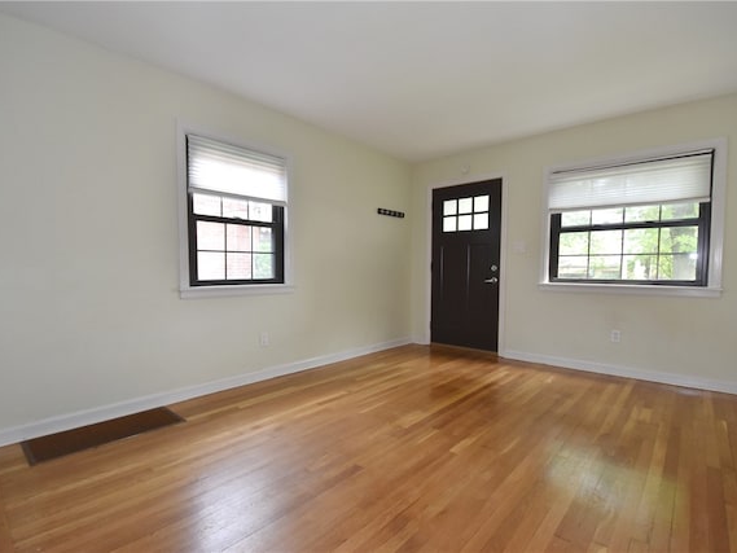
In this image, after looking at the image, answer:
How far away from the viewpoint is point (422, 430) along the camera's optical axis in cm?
239

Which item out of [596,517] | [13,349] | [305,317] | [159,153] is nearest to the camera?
[596,517]

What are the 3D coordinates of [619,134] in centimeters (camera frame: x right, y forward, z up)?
(251, 361, 143)

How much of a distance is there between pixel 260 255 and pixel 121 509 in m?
2.29

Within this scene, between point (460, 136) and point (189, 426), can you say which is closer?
point (189, 426)

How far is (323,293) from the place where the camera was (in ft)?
13.2

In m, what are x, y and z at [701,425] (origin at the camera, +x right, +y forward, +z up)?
(2.30, 2.50, -1.03)

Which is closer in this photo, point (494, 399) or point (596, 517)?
point (596, 517)

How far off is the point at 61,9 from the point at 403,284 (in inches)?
164

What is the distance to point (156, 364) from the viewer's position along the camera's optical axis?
2756 mm

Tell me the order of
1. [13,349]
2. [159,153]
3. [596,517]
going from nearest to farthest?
[596,517] < [13,349] < [159,153]

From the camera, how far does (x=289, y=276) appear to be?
3661mm

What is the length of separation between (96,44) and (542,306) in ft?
15.2

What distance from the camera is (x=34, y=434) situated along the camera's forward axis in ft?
7.35

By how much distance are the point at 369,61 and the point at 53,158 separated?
7.26 ft

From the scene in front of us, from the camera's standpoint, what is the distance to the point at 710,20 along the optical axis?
2.19 m

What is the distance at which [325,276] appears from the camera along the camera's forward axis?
13.3 feet

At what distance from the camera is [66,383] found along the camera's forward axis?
237 centimetres

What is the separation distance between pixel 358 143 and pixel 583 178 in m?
2.54

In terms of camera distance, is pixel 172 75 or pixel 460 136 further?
pixel 460 136

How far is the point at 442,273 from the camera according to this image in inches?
196

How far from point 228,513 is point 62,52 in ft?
9.63

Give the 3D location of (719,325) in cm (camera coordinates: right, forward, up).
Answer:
(309, 318, -43)
